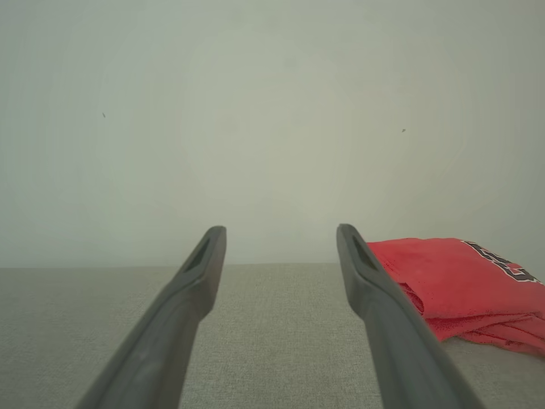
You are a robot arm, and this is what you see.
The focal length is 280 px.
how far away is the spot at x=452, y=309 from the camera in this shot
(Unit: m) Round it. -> The depth of the spot at x=452, y=309 is 0.24 metres.
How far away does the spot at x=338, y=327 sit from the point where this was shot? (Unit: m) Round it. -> The spot at x=338, y=327 is at a depth of 0.29 metres.
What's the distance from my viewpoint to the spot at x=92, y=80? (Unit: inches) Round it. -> The depth of the spot at x=92, y=80 is 22 inches.
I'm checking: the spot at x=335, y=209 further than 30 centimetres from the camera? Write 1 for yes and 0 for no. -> 1
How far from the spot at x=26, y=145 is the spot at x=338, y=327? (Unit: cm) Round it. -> The actual distance between the spot at x=338, y=327 and the spot at x=26, y=145 is close to 69 centimetres.
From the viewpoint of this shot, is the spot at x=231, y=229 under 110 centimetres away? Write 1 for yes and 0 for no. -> 1
